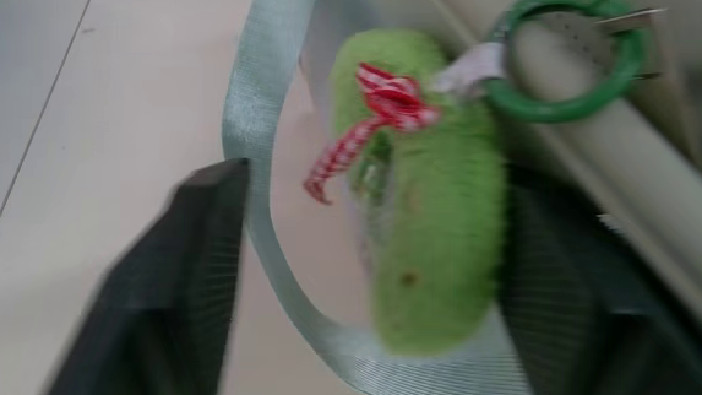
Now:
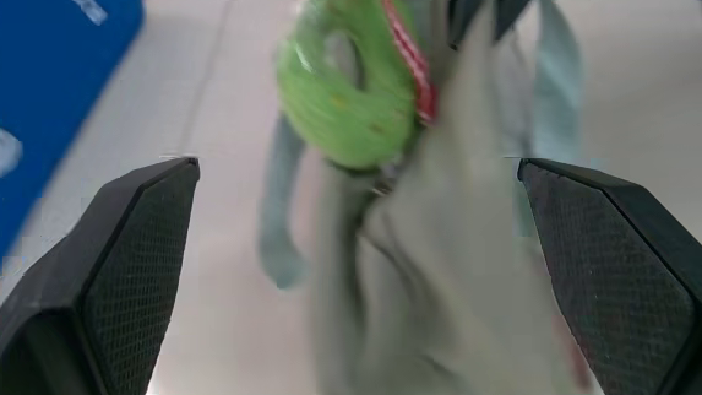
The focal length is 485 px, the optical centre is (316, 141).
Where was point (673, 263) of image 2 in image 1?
on the gripper
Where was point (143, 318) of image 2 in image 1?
on the gripper
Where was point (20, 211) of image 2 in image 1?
out of view
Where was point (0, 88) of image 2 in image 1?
out of view
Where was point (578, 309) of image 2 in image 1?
on the gripper
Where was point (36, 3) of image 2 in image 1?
out of view
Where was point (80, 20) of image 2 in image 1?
out of view
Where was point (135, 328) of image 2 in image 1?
on the gripper
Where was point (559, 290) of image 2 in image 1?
on the gripper
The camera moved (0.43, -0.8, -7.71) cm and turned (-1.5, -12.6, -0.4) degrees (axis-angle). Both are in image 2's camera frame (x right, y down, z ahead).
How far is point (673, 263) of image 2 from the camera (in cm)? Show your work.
Same point in image 1: it moves with the camera, so can't triangulate
Depth by eye ≈ 6.2 cm
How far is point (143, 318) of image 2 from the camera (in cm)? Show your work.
Same point in image 1: it moves with the camera, so can't triangulate
Depth by eye ≈ 7.3 cm
